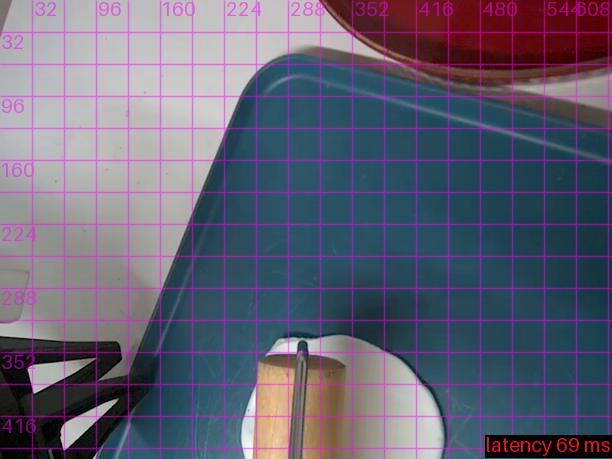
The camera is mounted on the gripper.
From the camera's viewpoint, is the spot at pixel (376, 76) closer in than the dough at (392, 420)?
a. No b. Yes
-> a
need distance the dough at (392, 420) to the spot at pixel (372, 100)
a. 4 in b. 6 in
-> b
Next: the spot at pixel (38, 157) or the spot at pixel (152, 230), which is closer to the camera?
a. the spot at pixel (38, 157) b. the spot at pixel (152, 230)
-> b
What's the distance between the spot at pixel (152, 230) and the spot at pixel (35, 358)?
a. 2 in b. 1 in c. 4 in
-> c
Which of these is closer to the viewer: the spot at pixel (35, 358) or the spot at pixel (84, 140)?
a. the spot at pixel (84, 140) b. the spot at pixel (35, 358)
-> b
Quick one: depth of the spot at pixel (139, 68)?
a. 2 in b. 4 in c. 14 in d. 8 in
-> c
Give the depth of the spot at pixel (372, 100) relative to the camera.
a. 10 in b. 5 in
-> a
